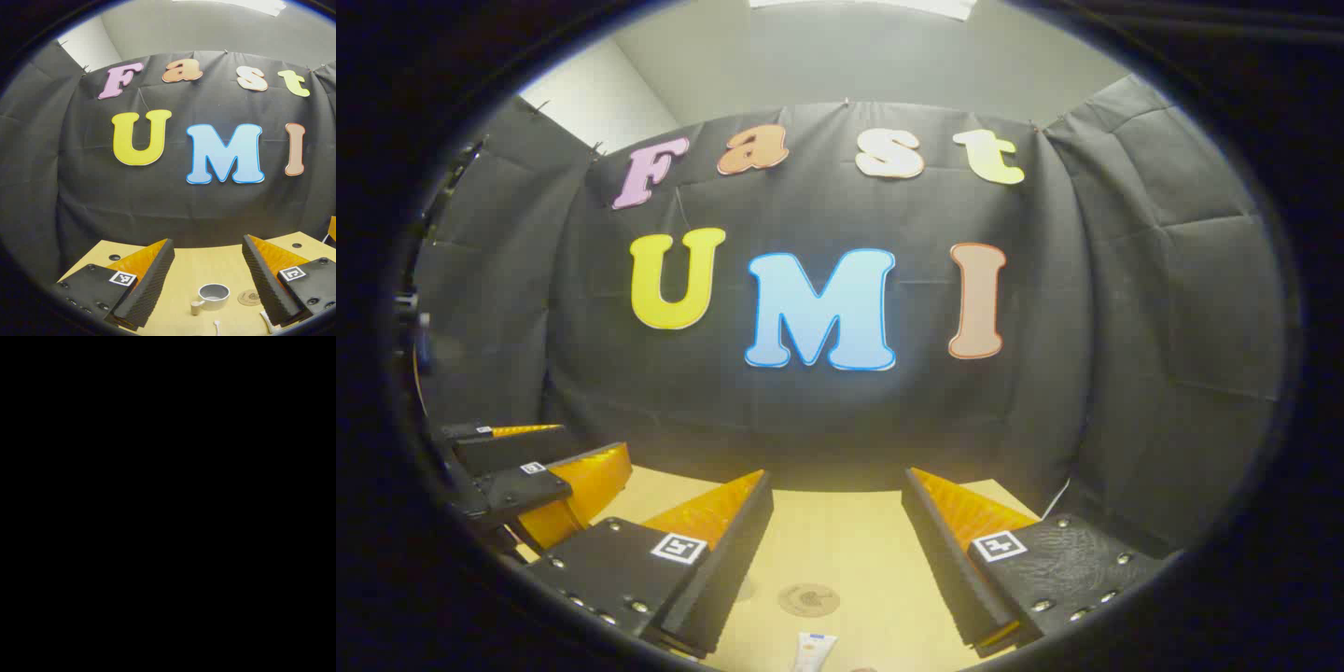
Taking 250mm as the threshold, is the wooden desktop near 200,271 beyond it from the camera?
yes
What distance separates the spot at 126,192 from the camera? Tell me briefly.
Somewhere near 708mm.
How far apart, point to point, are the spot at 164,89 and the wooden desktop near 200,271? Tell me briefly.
Best guess: 968mm.
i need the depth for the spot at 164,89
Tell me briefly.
664mm or so.
